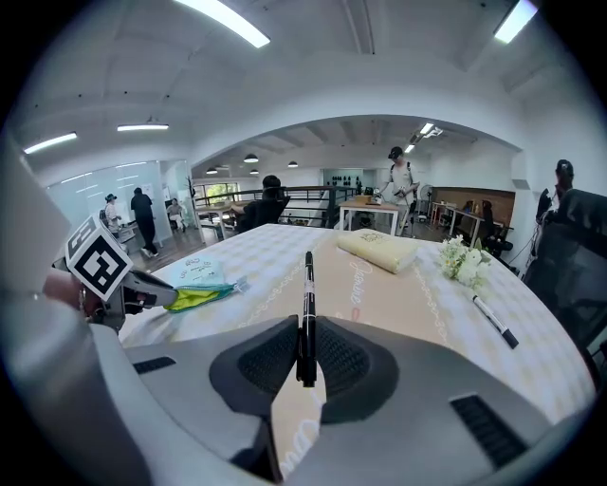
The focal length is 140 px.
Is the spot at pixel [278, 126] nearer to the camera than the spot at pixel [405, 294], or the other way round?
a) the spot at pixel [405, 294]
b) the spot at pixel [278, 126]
a
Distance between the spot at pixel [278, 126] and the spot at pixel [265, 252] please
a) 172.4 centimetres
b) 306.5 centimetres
b
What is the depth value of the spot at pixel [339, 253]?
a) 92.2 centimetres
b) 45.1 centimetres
b
